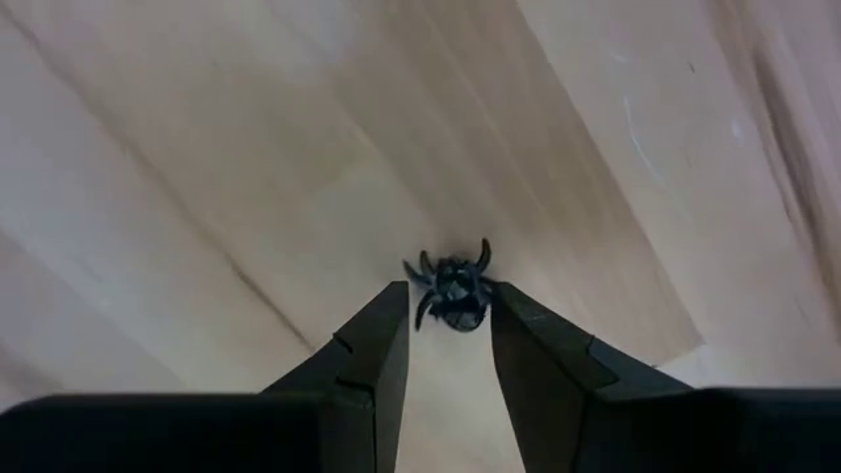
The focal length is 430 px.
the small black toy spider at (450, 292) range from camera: 114mm
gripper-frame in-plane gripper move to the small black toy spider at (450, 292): 2mm left, 1mm up
